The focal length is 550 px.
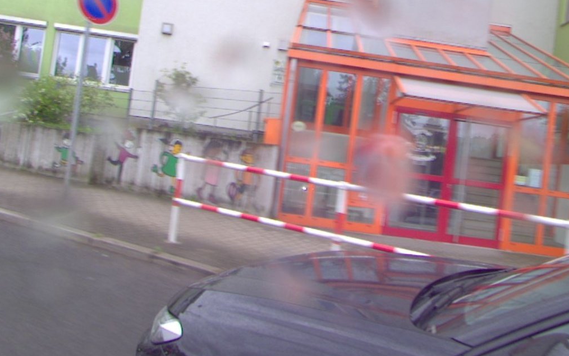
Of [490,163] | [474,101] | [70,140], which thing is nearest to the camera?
[474,101]

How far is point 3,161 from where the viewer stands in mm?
12217

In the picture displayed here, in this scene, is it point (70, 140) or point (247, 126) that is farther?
point (247, 126)

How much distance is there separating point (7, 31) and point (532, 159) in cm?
1685

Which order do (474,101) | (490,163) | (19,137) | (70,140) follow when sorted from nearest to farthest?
(474,101) → (70,140) → (19,137) → (490,163)

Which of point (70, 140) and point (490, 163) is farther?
point (490, 163)

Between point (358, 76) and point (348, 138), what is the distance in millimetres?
2252

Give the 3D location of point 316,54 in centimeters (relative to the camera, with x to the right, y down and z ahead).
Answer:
(56, -204, 934)

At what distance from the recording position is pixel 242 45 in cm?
1585

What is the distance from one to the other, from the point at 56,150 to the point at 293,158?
5.06m

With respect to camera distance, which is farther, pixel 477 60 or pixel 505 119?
pixel 477 60

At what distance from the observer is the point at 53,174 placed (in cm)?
1152

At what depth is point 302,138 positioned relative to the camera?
9.54m

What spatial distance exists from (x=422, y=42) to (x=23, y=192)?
7958mm

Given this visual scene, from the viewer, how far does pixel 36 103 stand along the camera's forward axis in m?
12.3

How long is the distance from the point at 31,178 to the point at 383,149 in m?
6.74

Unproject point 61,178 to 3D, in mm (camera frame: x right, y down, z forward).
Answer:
(-4337, -9, 11310)

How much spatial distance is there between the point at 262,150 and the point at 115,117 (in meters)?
10.7

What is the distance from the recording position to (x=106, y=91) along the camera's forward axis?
735 inches

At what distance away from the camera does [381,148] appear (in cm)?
1162

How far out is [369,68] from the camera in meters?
9.29

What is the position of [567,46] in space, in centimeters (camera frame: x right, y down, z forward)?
(792, -353, 1473)

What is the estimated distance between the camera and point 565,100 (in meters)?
9.37
